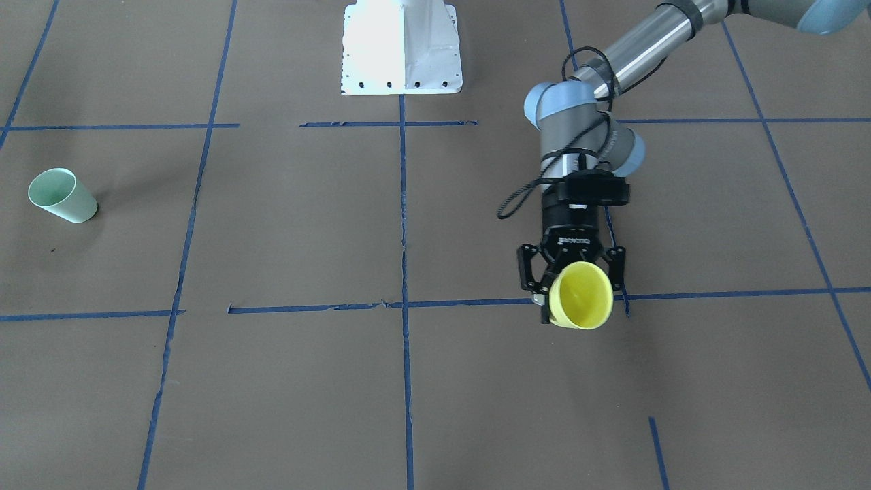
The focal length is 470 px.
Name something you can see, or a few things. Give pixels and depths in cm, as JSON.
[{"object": "green plastic cup", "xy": [59, 191], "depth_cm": 84.3}]
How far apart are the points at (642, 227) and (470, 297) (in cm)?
37.3
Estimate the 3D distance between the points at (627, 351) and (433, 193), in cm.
45.9
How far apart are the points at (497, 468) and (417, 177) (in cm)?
54.5
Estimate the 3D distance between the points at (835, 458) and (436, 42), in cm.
107.4
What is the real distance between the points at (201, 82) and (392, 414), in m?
0.81
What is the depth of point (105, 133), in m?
0.96
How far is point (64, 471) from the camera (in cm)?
70.6
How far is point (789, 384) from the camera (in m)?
0.81
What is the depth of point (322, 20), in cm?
111.6
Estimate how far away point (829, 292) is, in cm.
88.4
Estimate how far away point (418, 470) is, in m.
0.73
